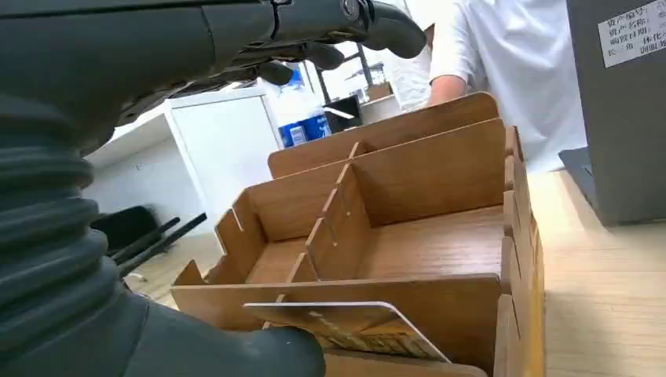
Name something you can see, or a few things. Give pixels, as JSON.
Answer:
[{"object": "card", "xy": [345, 327]}]

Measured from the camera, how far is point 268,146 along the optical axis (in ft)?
1.950
